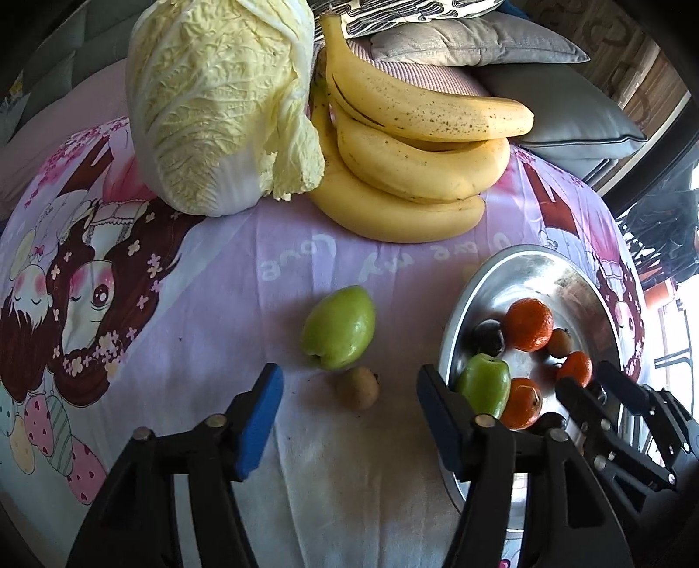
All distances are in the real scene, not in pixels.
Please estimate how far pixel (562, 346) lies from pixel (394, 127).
8.0 in
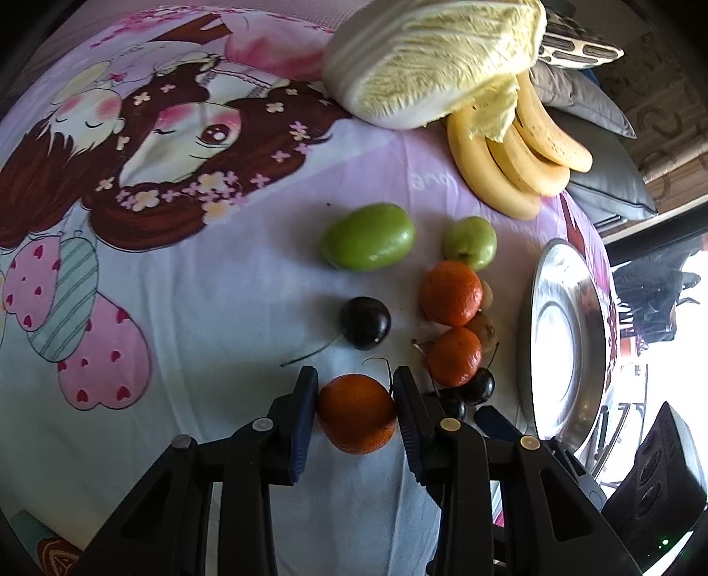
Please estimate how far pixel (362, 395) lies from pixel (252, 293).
2.8 in
